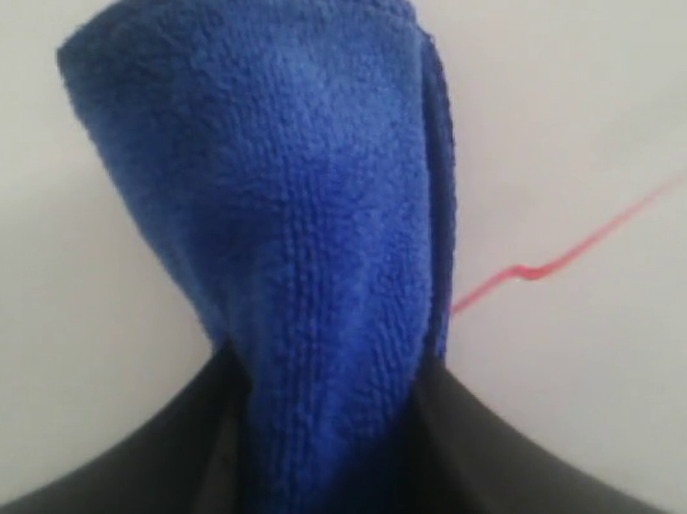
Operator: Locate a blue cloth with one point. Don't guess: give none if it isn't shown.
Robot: x=302, y=239
